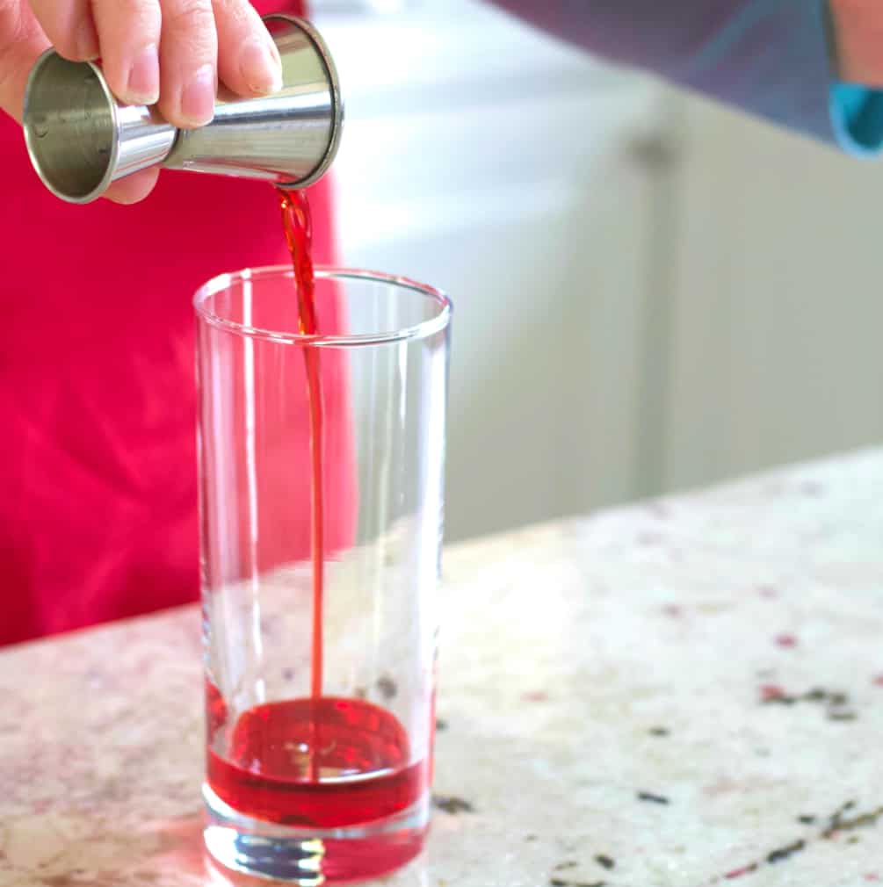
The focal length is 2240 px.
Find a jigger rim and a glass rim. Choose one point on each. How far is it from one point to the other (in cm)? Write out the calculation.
Jigger rim: at (334, 97), depth ≈ 54.9 cm
Glass rim: at (320, 338), depth ≈ 53.7 cm
Difference in the image plane ≈ 5.9 cm
Depth difference = 54.9 − 53.7 = 1.2 cm
Straight-line distance = √(difference in the image plane² + depth difference²) = √(5.9² + 1.2²) = 6.0 cm
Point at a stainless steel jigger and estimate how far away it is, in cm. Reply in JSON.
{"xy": [147, 140], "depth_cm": 51.0}
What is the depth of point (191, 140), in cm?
52.5
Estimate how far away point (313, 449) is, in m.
0.55
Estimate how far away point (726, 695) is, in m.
0.68
